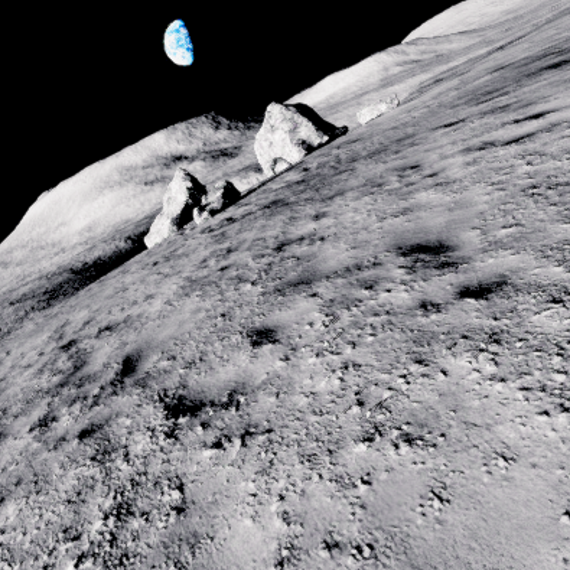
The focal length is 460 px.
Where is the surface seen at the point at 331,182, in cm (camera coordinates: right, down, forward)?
(121, -267, 1156)

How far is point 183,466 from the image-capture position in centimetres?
369

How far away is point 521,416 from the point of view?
2413 mm

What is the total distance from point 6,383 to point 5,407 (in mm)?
2238

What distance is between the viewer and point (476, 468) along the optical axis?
2.32 meters

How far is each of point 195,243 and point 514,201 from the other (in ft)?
37.9

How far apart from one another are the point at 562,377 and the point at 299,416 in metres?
1.77

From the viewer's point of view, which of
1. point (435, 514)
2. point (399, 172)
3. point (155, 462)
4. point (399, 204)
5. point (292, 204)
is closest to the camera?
point (435, 514)

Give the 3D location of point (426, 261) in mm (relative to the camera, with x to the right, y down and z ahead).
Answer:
(1437, -247, 4542)

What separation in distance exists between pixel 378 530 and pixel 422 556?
268 millimetres

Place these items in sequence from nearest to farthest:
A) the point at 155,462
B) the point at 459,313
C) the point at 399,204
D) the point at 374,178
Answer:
1. the point at 459,313
2. the point at 155,462
3. the point at 399,204
4. the point at 374,178

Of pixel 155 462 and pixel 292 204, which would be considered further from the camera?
pixel 292 204

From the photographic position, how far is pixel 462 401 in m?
2.72

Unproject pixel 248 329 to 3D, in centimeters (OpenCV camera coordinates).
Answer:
(-38, 47, 538)

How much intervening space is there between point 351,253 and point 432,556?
4147mm

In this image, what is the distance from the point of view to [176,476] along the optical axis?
3632mm

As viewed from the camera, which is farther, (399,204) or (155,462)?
(399,204)

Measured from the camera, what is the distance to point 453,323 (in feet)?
11.1

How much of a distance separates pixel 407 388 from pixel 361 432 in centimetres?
41

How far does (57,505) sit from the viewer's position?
4182 mm

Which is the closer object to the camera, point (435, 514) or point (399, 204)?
point (435, 514)

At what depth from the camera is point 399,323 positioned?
3785 millimetres

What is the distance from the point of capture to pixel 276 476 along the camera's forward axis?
10.0 feet
